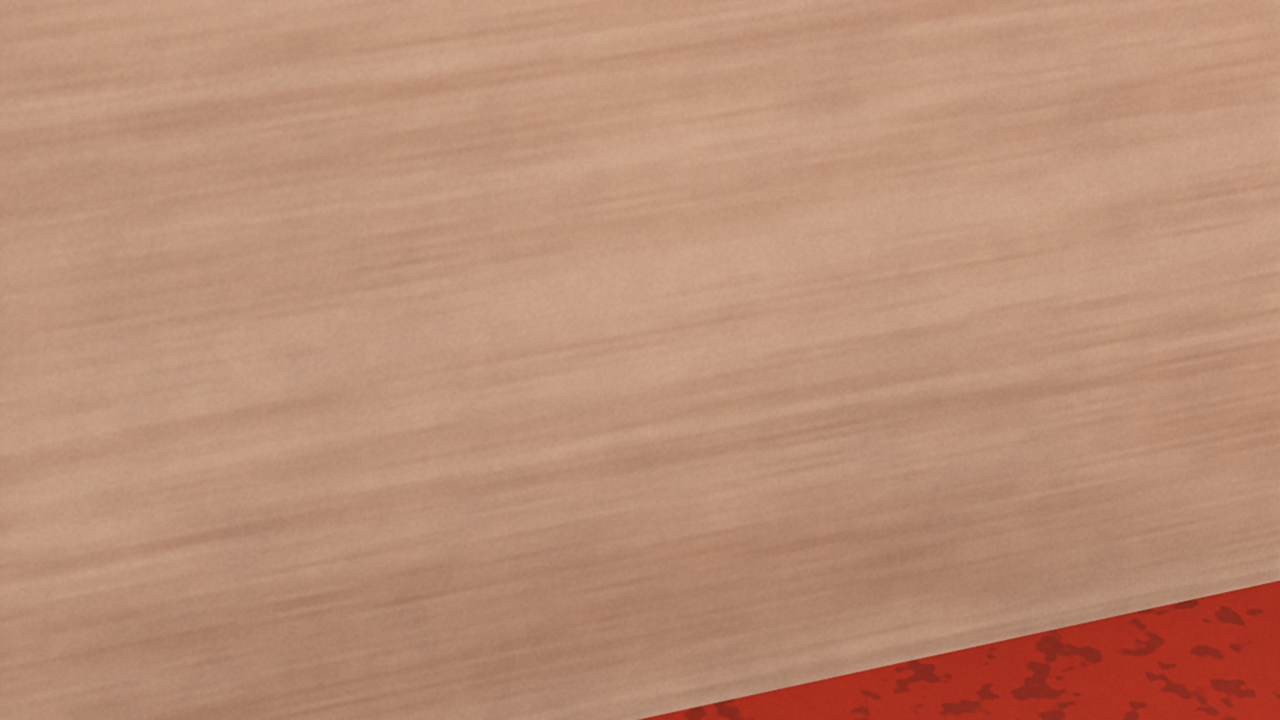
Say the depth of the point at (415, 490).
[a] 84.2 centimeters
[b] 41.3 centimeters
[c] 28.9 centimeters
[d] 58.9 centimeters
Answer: d
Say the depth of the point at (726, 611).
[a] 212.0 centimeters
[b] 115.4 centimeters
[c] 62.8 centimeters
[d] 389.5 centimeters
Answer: c
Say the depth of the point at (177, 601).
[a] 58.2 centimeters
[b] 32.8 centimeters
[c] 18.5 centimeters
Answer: a
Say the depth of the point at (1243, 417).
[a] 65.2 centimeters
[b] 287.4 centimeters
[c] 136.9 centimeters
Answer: a
